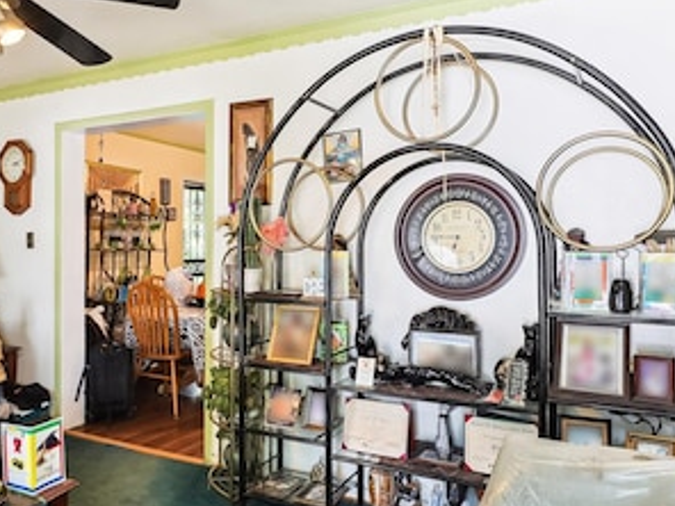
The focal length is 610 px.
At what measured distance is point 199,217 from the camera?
7.27 m

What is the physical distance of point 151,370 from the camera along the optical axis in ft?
16.2

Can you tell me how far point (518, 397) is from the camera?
8.38 ft

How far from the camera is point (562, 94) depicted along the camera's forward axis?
274 cm

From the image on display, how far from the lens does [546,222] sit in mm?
2504

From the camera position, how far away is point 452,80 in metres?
2.91

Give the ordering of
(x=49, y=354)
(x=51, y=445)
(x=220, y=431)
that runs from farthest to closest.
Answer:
1. (x=49, y=354)
2. (x=220, y=431)
3. (x=51, y=445)

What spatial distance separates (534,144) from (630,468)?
1.45 m

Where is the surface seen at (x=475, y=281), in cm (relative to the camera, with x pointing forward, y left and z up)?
(286, -60, -13)

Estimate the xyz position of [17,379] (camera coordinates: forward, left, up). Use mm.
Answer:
(4121, 2293, -902)

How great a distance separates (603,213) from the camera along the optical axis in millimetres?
2664

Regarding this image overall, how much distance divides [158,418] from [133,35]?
2719 millimetres

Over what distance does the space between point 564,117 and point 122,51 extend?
2416 mm

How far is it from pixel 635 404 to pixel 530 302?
1.95ft

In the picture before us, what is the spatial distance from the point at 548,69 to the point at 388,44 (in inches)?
25.9

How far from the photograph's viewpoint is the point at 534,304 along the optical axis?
2.77 m

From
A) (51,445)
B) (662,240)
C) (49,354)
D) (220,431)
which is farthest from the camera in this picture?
(49,354)

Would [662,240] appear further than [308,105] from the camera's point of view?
No

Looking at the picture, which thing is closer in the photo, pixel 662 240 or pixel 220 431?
pixel 662 240

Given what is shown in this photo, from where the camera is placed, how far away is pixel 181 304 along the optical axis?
516cm

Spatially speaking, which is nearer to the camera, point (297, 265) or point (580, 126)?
point (580, 126)

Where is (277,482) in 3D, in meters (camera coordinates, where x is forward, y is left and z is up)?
(3.14, 0.33, -1.18)

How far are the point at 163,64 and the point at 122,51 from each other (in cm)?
25
